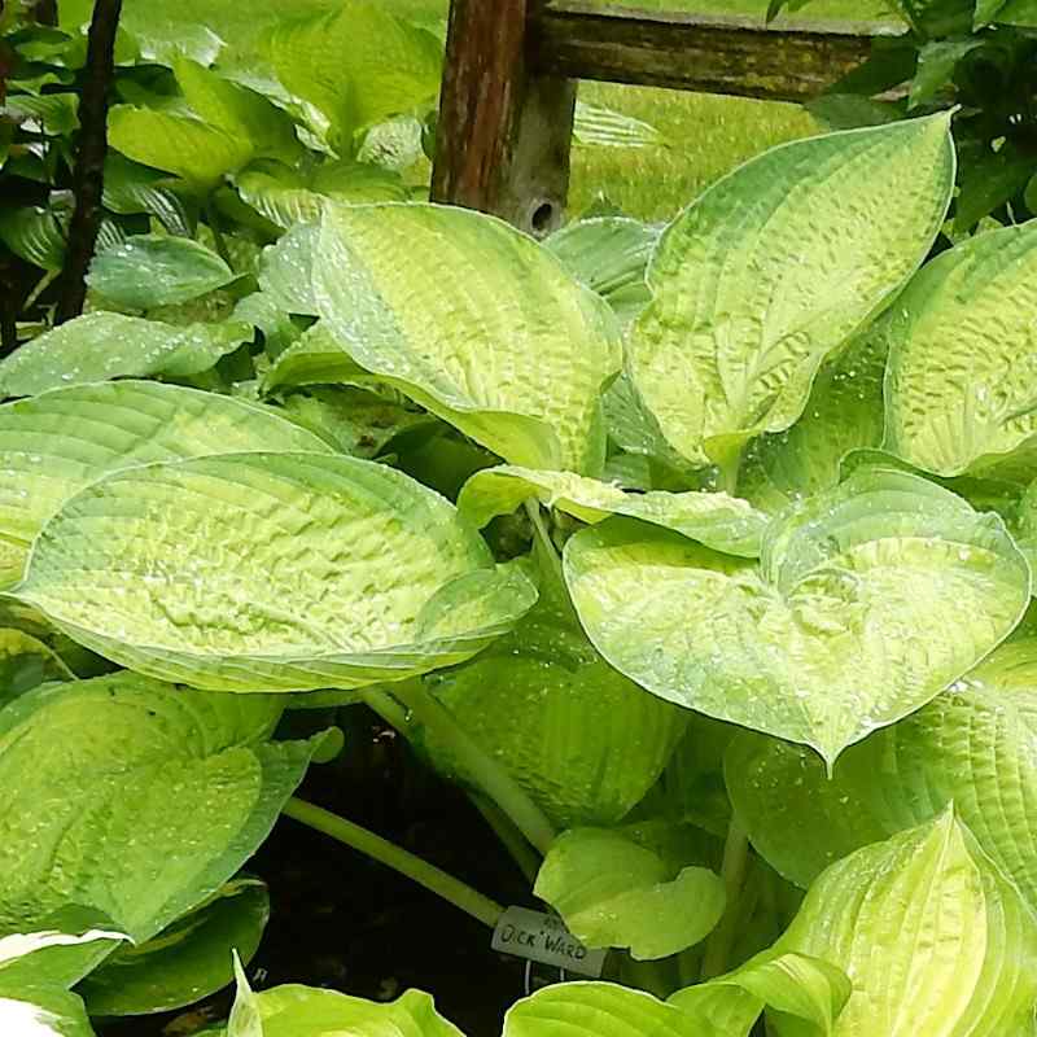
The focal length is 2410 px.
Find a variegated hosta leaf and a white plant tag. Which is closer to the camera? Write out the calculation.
Variegated hosta leaf: at (270, 573), depth: about 119.2 cm
White plant tag: at (545, 943), depth: about 133.0 cm
Depths: 119.2 < 133.0
Closer: variegated hosta leaf
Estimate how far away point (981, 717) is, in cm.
118.2
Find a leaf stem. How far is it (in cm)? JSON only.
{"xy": [396, 861], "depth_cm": 135.9}
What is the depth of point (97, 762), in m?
1.26
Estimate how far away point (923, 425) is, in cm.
133.7
